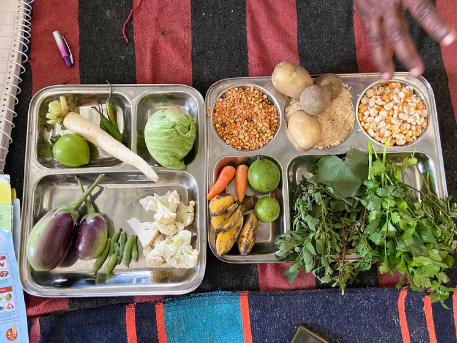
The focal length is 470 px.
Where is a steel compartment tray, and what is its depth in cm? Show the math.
Position in the image: (302, 158)
Edges: (209, 180), (437, 122)
Apparent size = sqrt((437 - 209)^2 + (180 - 122)^2) = 235 px
Real size: about 35.7 cm
Distance from the camera = focal length * real size / apparent size = 470 * 35.7 / 235 = 71.4 cm
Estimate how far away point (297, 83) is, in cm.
67.9
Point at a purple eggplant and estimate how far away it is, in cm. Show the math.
Position in the image: (55, 234)
Edges: (32, 267), (101, 174)
Apparent size = sqrt((101 - 32)^2 + (267 - 174)^2) = 116 px
Real size: about 16.4 cm
Distance from the camera = focal length * real size / apparent size = 470 * 16.4 / 116 = 66.4 cm
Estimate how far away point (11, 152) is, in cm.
74.5
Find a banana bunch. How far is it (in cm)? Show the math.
Position in the image: (233, 223)
Edges: (226, 194), (243, 255)
Apparent size = sqrt((243 - 226)^2 + (255 - 194)^2) = 63 px
Real size: about 9.2 cm
Distance from the camera = focal length * real size / apparent size = 470 * 9.2 / 63 = 68.6 cm
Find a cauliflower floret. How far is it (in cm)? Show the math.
Position in the image: (165, 199)
Edges: (140, 203), (180, 198)
Apparent size = sqrt((180 - 140)^2 + (203 - 198)^2) = 40 px
Real size: about 6.0 cm
Distance from the camera = focal length * real size / apparent size = 470 * 6.0 / 40 = 70.5 cm
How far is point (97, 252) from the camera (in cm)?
68.6
